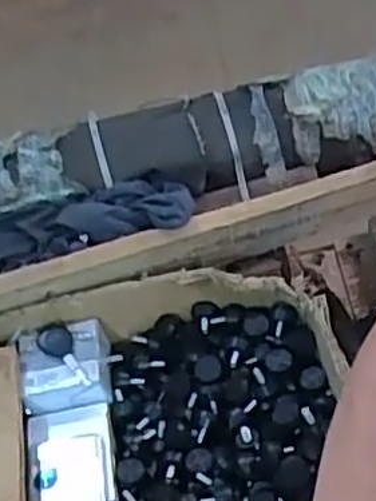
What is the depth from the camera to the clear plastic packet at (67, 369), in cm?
82.5
